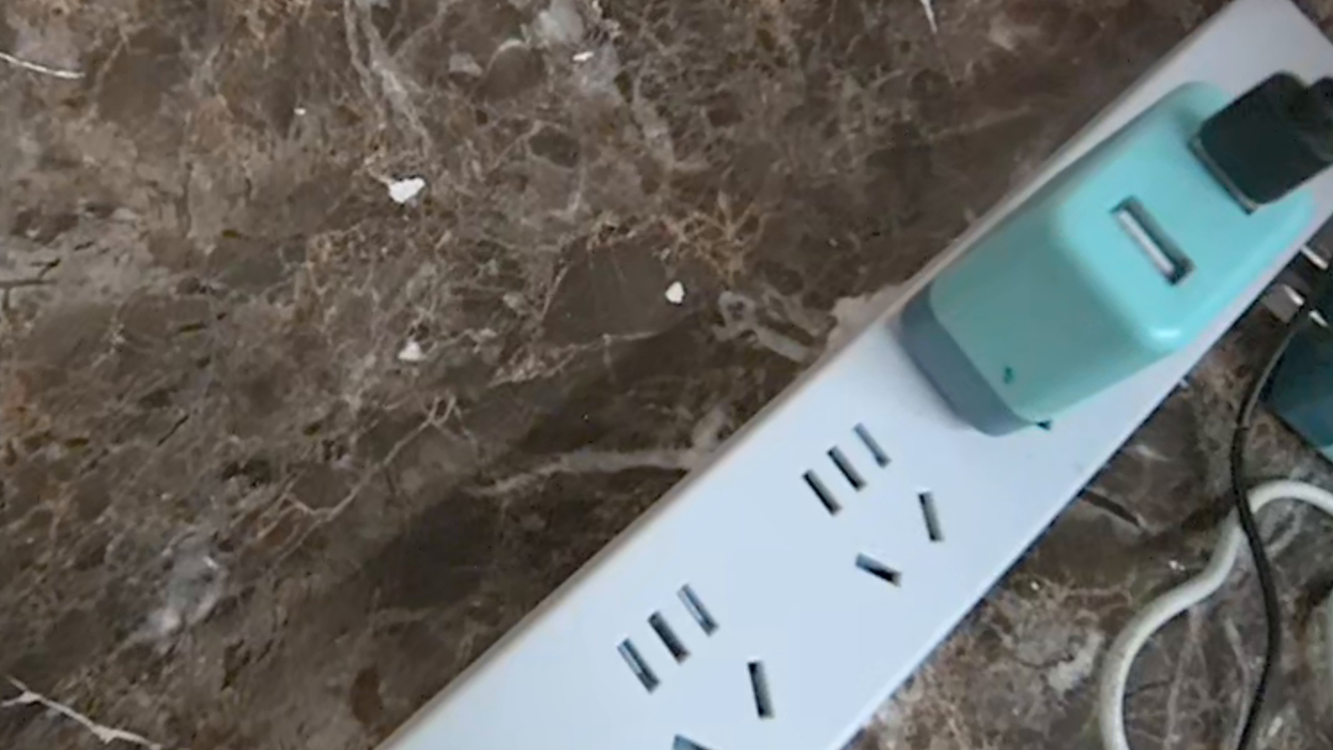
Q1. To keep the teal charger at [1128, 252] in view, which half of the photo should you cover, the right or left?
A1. left

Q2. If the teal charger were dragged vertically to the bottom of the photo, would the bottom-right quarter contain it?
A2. yes

